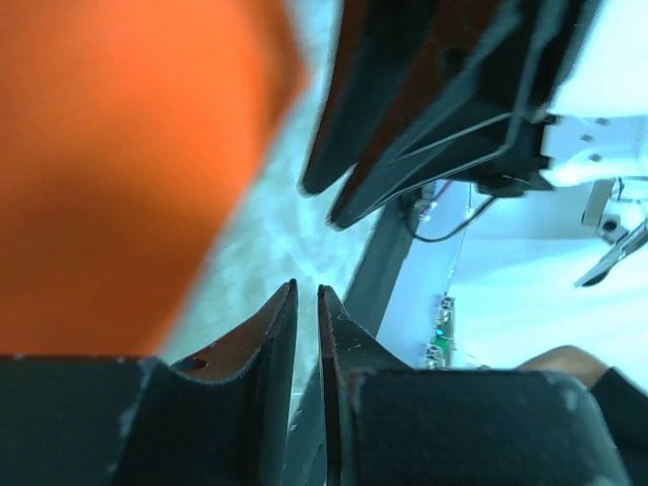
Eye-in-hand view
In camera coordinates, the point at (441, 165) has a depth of 17cm.
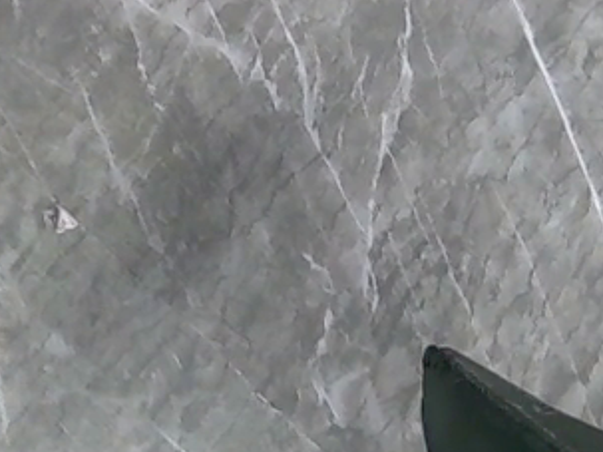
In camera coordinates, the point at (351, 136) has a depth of 32cm.
